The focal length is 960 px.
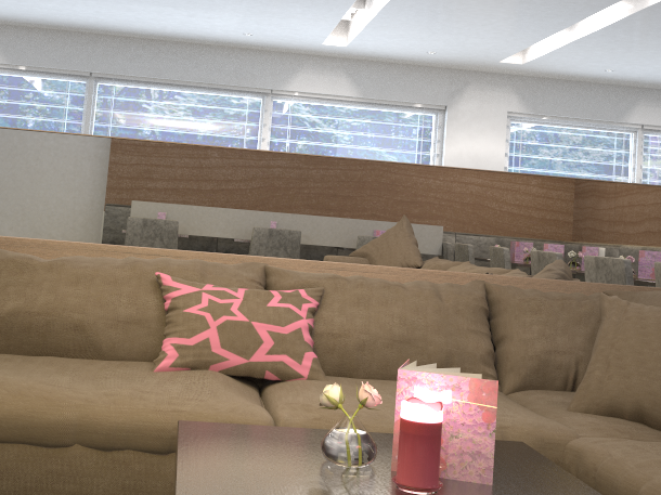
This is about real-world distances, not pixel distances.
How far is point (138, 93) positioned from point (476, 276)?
6.92m

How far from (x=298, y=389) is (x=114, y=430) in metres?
0.50

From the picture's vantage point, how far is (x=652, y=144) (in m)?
10.1

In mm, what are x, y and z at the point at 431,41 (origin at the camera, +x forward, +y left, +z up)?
(8337, -895, 1809)

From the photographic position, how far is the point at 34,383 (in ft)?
6.87

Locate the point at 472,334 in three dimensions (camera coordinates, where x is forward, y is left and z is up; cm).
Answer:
(268, -39, -23)

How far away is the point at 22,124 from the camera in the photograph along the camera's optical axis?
9155 mm

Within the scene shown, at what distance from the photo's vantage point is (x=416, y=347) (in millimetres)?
2616

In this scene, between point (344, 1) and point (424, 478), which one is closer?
point (424, 478)

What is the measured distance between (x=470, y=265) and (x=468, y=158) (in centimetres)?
678

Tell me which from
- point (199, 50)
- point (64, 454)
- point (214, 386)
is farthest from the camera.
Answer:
point (199, 50)

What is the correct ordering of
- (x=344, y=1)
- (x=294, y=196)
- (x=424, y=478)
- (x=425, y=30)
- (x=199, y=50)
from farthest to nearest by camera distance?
(x=199, y=50)
(x=425, y=30)
(x=344, y=1)
(x=294, y=196)
(x=424, y=478)

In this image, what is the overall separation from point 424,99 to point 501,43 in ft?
4.85

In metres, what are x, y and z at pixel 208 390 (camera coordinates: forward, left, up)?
(2.23, 0.28, -0.32)

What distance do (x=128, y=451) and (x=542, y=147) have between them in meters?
8.46

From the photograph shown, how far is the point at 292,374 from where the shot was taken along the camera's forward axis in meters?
2.47

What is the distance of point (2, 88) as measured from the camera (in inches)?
359

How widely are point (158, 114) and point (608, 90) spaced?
4.59 meters

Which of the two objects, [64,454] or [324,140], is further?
[324,140]

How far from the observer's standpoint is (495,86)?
9.68 meters

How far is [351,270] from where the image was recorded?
2950mm

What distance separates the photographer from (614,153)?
10060 millimetres

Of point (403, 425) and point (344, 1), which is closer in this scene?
point (403, 425)
